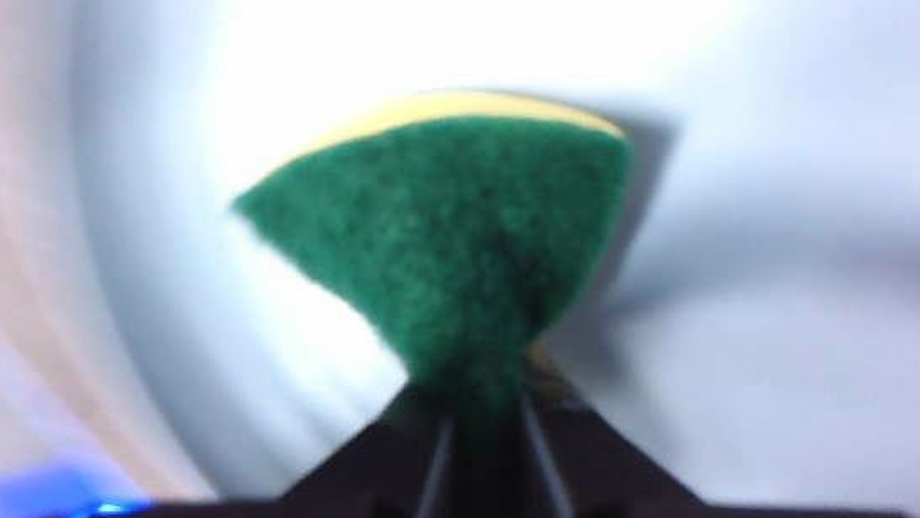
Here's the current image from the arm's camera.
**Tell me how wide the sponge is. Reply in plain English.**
Maybe 52 mm.

